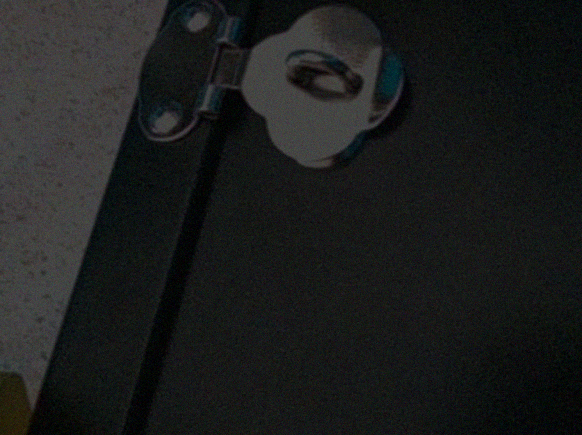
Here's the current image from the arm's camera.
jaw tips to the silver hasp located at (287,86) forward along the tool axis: 2.0 centimeters
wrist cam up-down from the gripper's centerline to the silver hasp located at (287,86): up by 3.7 centimeters
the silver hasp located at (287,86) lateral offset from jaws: left by 0.9 centimeters
